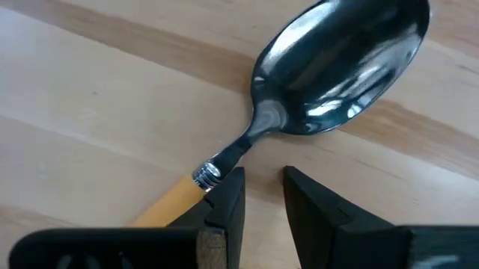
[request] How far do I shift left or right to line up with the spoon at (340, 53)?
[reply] 2.3 centimeters to the right, approximately.
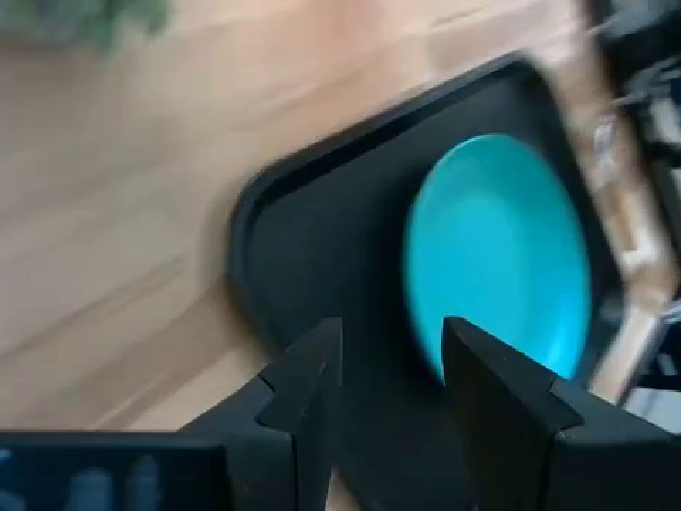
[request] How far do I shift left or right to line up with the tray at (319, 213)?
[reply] 3.7 centimeters to the left, approximately.
